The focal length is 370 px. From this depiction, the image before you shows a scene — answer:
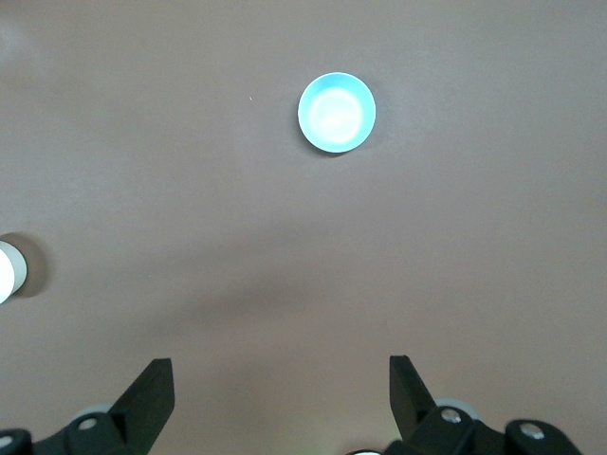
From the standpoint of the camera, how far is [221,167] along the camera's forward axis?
0.620m

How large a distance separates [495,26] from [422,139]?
208 millimetres

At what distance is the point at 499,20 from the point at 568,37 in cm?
11.4

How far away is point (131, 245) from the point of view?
64.3 cm

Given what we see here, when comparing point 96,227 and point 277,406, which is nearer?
point 96,227

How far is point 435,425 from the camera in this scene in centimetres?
10.1

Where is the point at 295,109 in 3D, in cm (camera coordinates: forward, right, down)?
(60.4, -1.7, -19.7)

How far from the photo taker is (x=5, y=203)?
634 millimetres

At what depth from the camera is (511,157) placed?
0.609 m

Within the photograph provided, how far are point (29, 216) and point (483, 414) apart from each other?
898 mm

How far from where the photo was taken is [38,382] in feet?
2.250

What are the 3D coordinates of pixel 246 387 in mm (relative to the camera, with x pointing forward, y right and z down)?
(681, -111, 295)

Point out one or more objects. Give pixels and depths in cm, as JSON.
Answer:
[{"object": "blue bowl", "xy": [336, 112], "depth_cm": 60.3}, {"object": "white bowl", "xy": [5, 270], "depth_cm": 59.8}]

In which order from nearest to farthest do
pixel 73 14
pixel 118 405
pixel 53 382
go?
pixel 118 405, pixel 73 14, pixel 53 382

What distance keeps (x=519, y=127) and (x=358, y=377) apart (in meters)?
0.515

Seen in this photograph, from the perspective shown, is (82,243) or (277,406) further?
(277,406)

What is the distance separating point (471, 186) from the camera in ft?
2.026

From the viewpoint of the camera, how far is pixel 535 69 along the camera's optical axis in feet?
1.925
